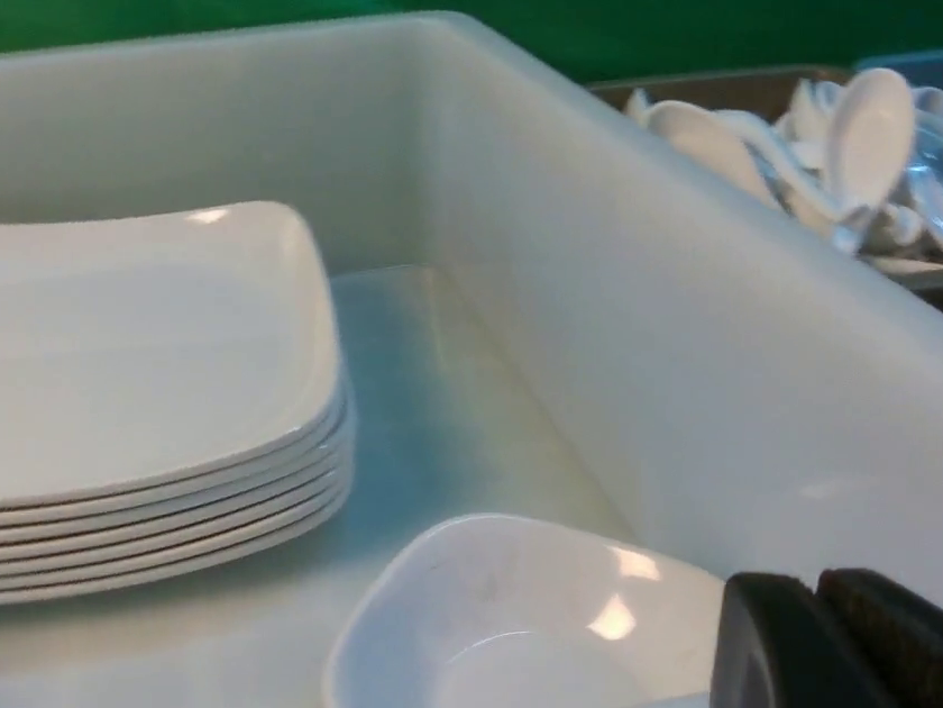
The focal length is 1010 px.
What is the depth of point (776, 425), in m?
0.30
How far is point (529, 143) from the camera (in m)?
0.47
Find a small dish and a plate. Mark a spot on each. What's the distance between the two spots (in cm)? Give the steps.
Small dish: at (524, 626), depth ≈ 35.8 cm
Plate: at (36, 364), depth ≈ 44.7 cm
Difference across the image ≈ 22.5 cm
Depth difference = 44.7 − 35.8 = 8.9 cm
Straight-line distance = √(difference across the image² + depth difference²) = √(22.5² + 8.9²) = 24.2 cm
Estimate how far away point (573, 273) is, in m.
0.43
